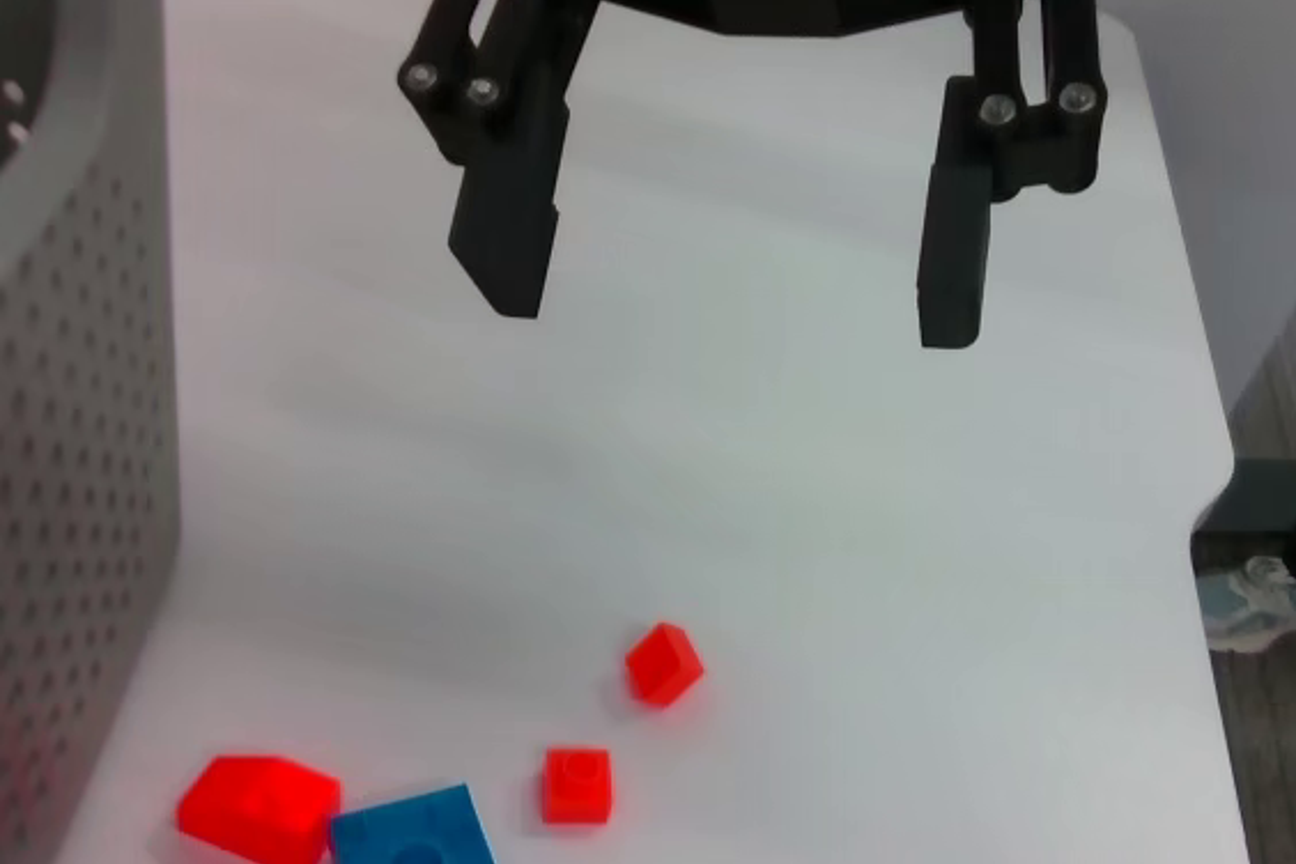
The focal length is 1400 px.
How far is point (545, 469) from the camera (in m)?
0.424
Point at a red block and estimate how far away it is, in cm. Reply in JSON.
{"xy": [263, 807], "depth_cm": 30.5}
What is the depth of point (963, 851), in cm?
35.3
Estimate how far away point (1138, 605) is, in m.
0.433
